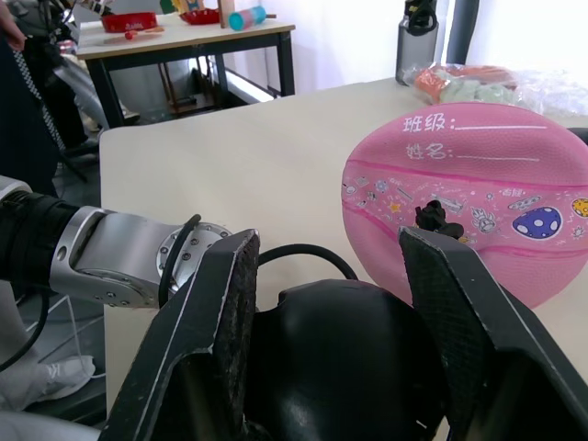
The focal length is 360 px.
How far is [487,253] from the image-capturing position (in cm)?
20.7

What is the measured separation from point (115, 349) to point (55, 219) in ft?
0.375

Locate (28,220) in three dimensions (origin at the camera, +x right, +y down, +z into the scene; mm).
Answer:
(-165, 2, 220)

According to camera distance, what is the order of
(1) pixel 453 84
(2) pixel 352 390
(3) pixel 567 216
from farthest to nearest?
(1) pixel 453 84 → (3) pixel 567 216 → (2) pixel 352 390

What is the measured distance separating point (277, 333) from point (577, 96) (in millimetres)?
688

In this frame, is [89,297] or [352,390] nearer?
[352,390]

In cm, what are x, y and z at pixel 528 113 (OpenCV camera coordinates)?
(15.1, -6.6, 22.8)

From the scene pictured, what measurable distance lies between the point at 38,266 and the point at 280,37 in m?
1.385

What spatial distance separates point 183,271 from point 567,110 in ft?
2.107

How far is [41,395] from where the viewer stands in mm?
935

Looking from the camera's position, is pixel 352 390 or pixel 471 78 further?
pixel 471 78

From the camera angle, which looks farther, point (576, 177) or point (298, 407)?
point (576, 177)

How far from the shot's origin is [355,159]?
0.283 m

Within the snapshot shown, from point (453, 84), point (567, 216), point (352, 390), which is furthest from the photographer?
point (453, 84)

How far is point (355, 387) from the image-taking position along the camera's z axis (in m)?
0.068

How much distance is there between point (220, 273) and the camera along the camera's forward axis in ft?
0.233

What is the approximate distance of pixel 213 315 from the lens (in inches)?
2.42

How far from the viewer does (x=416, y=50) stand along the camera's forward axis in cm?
74.1

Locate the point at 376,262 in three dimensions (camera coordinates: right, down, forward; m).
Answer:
(0.056, 0.031, 0.246)

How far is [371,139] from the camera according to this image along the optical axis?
27.6 cm

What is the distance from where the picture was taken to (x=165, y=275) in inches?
8.46

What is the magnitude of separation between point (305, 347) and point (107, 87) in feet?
4.595

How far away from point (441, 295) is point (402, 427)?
1.03 inches
